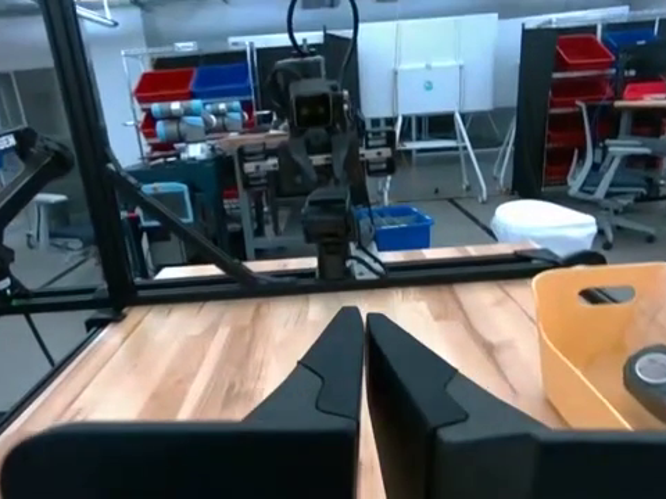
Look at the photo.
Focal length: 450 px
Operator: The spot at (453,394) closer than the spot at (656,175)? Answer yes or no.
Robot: Yes.
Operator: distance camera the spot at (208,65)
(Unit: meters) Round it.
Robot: 4.0 m.
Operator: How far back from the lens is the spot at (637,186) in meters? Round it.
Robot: 3.2 m.
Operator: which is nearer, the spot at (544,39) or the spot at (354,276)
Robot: The spot at (354,276).
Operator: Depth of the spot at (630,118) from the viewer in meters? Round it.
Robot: 3.5 m.
